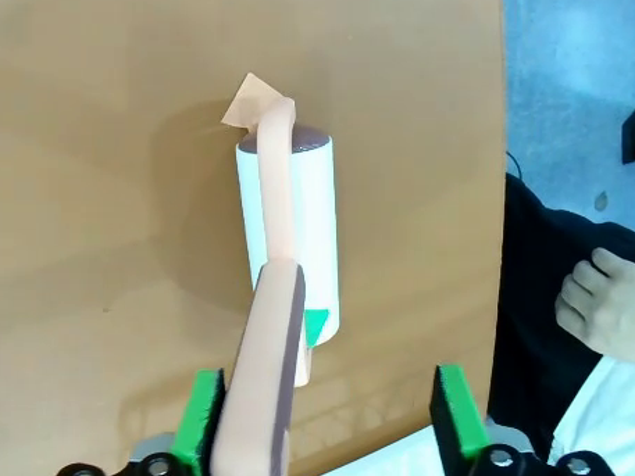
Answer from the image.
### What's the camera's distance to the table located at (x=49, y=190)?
20.9 cm or so.

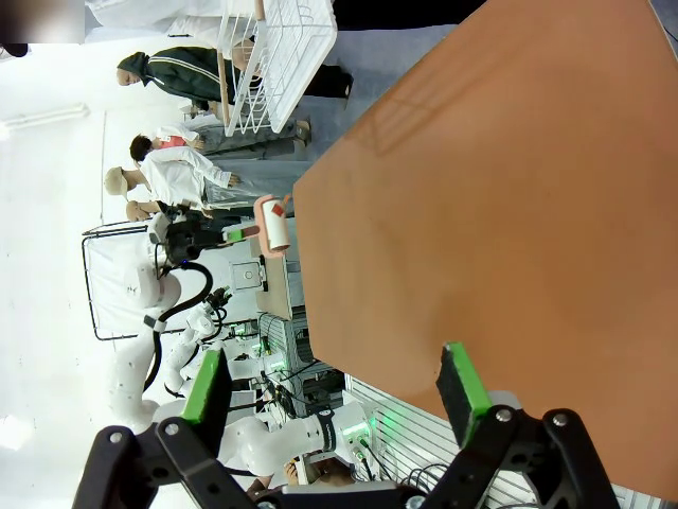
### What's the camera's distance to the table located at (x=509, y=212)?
45.4 cm or so.

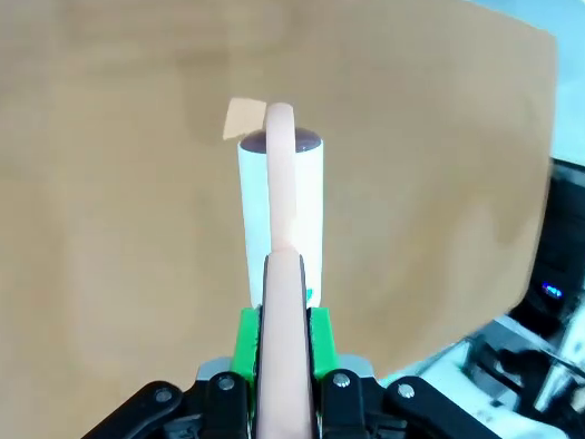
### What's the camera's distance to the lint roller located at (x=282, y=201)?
15.5 cm or so.

